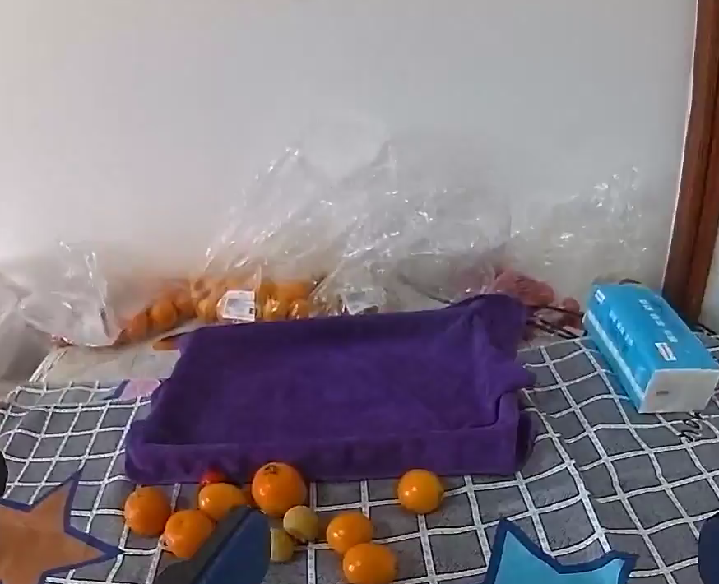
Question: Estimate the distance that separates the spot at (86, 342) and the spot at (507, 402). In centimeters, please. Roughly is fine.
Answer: Around 54 cm

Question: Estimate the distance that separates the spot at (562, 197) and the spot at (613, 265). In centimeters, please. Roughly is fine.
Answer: Around 13 cm

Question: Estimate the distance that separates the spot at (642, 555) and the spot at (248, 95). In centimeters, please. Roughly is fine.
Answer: Around 68 cm

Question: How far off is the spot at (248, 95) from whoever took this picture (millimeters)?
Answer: Around 645 mm

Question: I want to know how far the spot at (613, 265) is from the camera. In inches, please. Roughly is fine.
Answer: Around 24 in

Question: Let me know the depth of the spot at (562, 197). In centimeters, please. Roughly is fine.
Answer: Around 68 cm

